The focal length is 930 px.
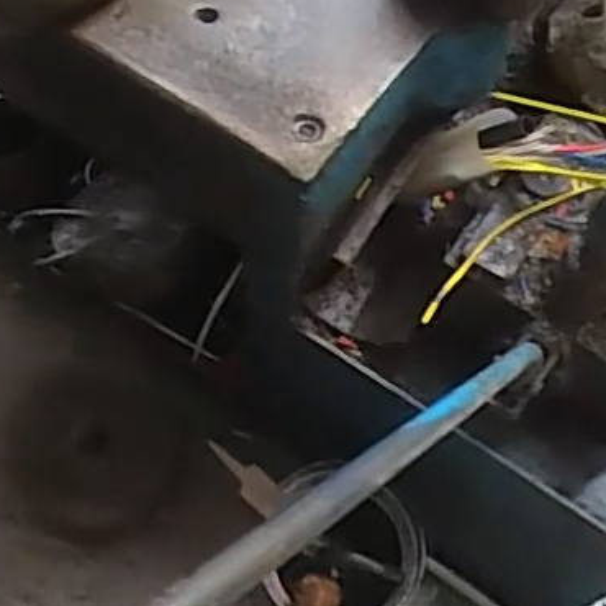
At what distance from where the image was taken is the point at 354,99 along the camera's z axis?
53.0 centimetres

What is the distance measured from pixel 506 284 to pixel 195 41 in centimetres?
24.4

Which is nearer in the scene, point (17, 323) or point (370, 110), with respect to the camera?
point (370, 110)

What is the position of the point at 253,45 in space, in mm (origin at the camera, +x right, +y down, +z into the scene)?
(-30, -156, 545)

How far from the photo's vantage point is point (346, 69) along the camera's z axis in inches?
21.25

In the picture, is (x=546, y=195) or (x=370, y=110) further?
(x=546, y=195)

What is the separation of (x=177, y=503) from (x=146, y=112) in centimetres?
43.0

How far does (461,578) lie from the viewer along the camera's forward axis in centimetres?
82.9

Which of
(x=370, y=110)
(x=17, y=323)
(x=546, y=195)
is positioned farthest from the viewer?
(x=17, y=323)

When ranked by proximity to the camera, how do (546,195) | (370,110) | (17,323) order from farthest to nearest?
(17,323) → (546,195) → (370,110)

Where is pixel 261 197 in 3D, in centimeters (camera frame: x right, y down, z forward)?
(-2.6, -6.5, 55.9)

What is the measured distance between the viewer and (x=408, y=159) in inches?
24.72

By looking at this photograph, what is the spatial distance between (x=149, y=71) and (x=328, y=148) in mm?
115

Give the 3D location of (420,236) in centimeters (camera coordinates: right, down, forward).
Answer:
(9.0, -5.3, 71.8)

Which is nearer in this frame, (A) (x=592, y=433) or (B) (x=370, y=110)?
(B) (x=370, y=110)

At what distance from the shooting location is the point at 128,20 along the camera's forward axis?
55.2 cm

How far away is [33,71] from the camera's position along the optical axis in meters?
0.586

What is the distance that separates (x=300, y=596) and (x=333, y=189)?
290 mm

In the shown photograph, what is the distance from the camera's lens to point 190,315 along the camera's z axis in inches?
34.82

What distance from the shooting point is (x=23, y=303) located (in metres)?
0.933

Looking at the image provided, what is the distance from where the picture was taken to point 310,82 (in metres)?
0.535

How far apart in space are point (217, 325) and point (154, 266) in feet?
0.265
